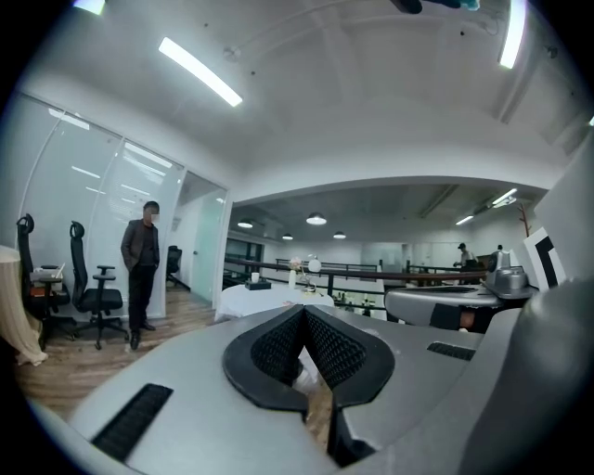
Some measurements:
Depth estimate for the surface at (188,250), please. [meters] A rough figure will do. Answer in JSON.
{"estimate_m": 3.2}
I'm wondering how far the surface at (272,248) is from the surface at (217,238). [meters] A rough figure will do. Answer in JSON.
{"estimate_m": 5.5}
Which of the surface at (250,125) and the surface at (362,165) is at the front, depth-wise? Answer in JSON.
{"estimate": "surface at (362,165)"}
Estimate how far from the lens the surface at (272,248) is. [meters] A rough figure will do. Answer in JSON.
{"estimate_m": 7.8}
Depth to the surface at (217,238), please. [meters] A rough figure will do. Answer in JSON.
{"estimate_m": 2.4}
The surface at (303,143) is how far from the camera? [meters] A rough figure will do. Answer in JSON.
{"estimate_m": 2.1}
